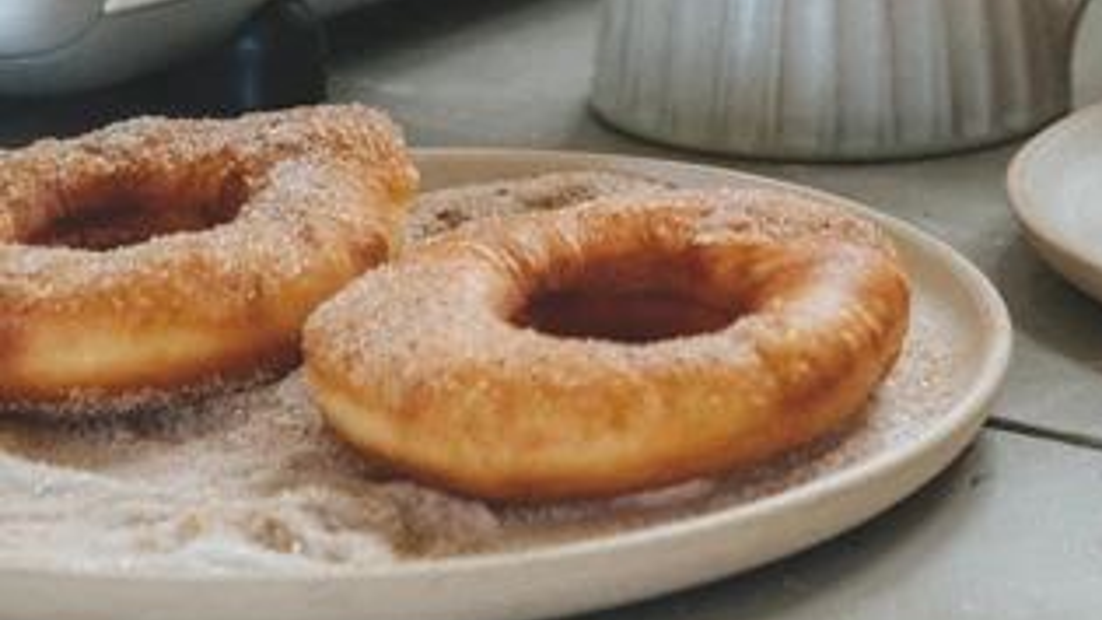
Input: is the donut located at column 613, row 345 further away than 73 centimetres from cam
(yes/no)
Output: yes
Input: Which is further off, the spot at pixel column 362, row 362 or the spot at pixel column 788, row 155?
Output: the spot at pixel column 788, row 155
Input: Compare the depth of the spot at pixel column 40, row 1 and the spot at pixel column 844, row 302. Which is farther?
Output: the spot at pixel column 40, row 1
